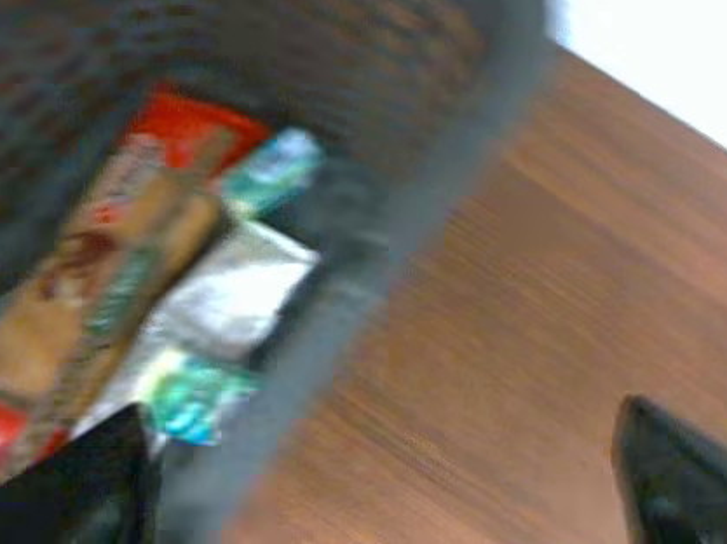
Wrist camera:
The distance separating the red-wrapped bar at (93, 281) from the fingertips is 342 millimetres.
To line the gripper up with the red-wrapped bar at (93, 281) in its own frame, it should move 198 millimetres to the left and 122 millimetres down.
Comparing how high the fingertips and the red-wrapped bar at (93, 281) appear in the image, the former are lower.
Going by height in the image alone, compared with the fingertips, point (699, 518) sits lower.
